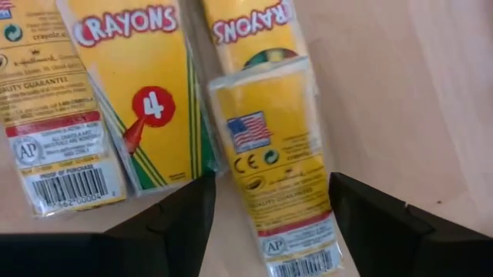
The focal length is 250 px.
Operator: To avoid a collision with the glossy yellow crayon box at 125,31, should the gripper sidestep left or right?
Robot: right
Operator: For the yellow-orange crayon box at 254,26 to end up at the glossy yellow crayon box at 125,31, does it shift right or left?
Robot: left
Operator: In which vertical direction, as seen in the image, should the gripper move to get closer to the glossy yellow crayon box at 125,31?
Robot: up
